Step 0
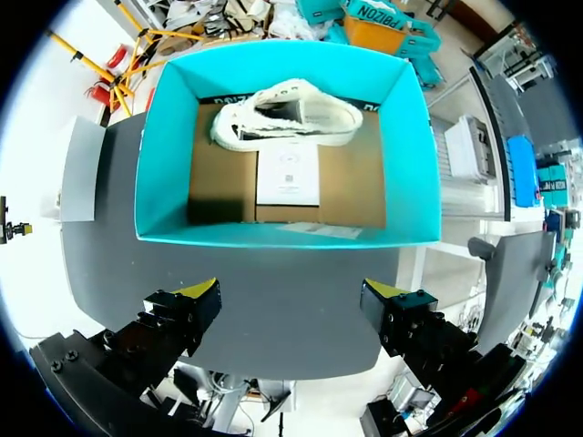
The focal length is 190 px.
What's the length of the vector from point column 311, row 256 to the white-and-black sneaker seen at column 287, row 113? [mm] 259
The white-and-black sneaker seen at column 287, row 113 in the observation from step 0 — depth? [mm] 294
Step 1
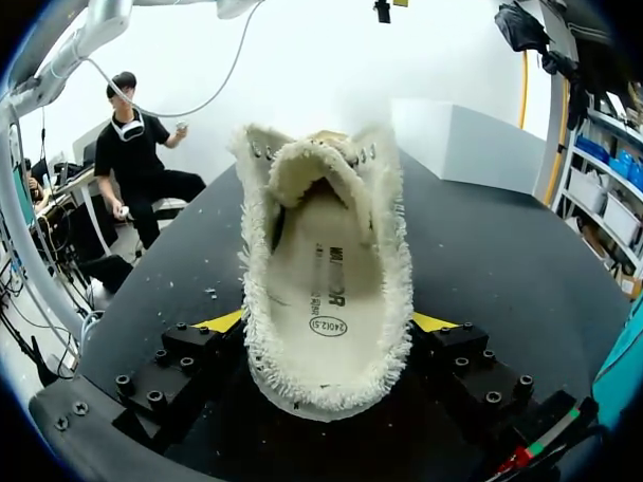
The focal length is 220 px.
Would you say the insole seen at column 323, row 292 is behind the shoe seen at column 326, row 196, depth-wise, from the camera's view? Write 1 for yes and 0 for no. 0
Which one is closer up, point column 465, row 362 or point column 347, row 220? point column 465, row 362
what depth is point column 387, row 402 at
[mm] 84
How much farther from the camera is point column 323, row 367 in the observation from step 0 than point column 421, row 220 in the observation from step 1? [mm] 129
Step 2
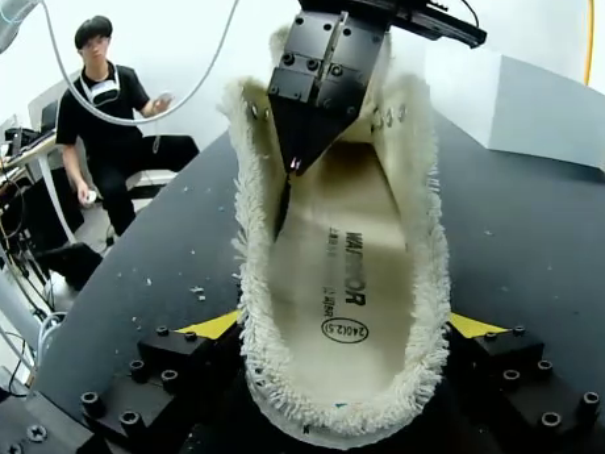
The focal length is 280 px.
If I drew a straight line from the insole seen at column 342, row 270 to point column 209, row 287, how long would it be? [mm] 78
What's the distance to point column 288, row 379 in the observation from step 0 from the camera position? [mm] 357
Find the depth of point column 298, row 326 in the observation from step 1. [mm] 96
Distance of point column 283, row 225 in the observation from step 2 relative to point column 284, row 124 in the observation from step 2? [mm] 51
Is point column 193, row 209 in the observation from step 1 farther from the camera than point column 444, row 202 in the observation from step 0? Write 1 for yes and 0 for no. 0
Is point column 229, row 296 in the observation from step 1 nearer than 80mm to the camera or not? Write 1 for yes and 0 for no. 0
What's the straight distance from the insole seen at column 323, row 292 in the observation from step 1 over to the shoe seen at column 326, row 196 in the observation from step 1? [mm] 81
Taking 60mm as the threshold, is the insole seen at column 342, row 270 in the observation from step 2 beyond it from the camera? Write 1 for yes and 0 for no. 1
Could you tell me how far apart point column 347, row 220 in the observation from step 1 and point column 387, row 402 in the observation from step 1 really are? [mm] 121
